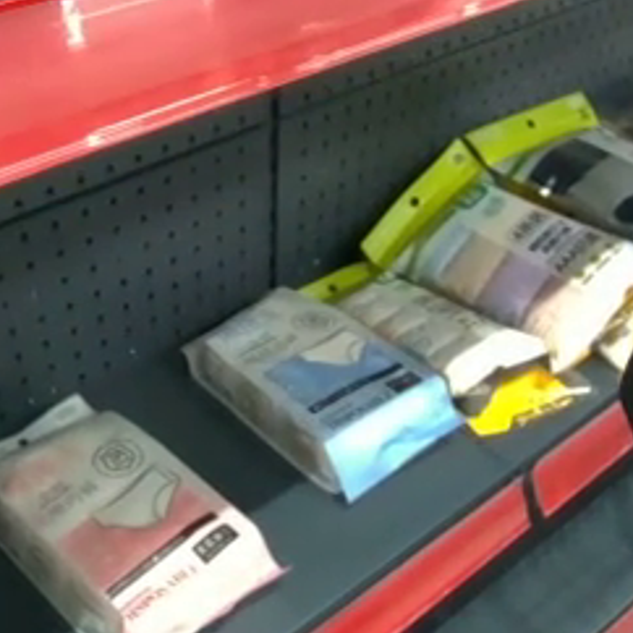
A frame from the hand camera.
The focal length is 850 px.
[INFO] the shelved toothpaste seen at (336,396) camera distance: 60.1 cm
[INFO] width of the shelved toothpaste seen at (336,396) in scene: 11.7 cm
